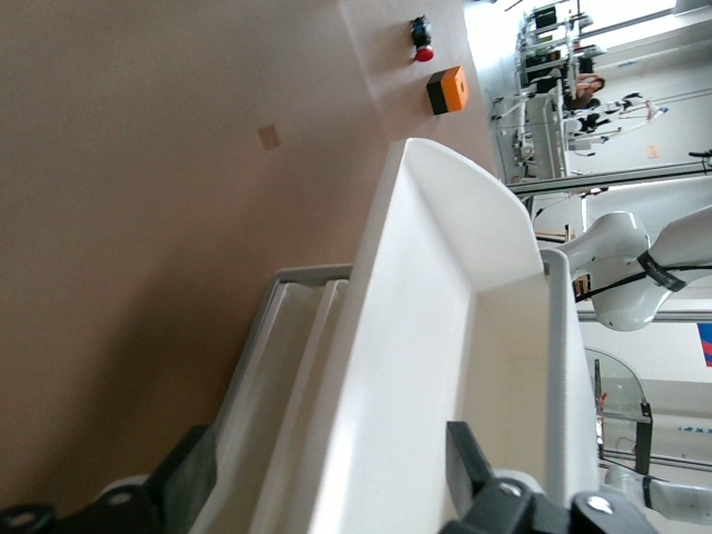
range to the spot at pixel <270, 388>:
39.8 cm
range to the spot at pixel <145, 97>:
34.7 cm
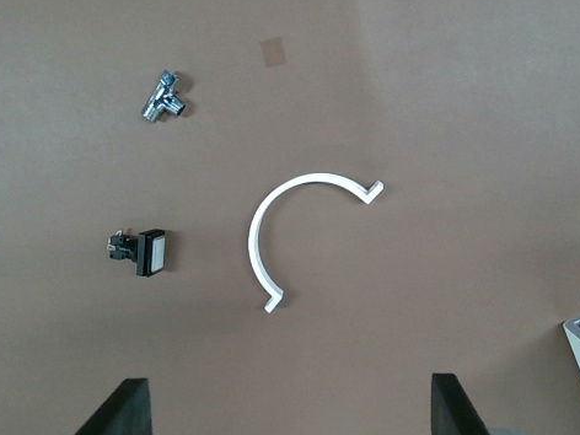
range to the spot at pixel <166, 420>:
61.7 cm
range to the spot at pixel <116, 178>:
57.0 cm
